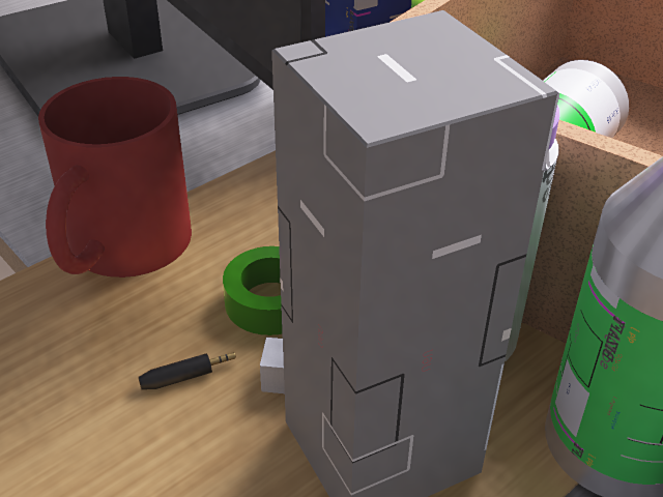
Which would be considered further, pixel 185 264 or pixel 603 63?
pixel 603 63

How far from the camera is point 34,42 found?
0.701 meters

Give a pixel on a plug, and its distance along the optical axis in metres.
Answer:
(180, 371), 0.429 metres

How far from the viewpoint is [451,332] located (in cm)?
31.7

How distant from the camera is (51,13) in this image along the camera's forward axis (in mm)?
743

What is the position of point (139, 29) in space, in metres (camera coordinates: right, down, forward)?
(-0.151, -0.172, 0.670)

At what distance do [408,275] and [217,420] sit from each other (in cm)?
17.1

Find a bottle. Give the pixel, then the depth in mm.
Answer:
[661,313], 315 mm

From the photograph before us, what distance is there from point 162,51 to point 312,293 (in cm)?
42.8

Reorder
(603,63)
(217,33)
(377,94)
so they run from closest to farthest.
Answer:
1. (377,94)
2. (217,33)
3. (603,63)

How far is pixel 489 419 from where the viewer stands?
0.369 meters

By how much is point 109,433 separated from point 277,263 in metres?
0.133

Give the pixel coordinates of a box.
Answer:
(402, 245)

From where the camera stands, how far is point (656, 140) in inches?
23.83

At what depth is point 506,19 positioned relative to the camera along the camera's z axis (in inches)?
22.82

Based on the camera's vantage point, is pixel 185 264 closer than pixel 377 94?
No

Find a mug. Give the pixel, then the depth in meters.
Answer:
(115, 180), 0.451 meters

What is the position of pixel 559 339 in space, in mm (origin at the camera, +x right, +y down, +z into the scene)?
(121, 48, 460)

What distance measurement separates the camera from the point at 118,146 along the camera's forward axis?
43.9cm

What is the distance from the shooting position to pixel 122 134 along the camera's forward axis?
51.5 cm
